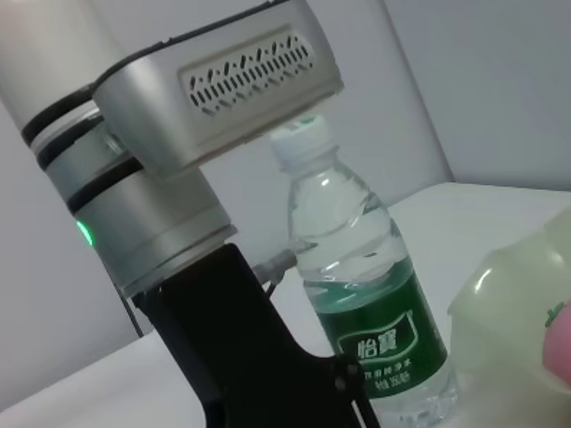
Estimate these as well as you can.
Of the spot at pixel (94,145) and the spot at pixel (393,259), which has the smaller depth?
the spot at pixel (94,145)
Could you figure out which of the spot at pixel (446,335) and the spot at pixel (498,89) is farther away?
the spot at pixel (498,89)
Looking at this photo, what's the depth of the spot at pixel (183,339)? No need to be exact.
34 centimeters
How far into the scene is the spot at pixel (525,197), counting from the camera? No need to be exact.
78 centimeters
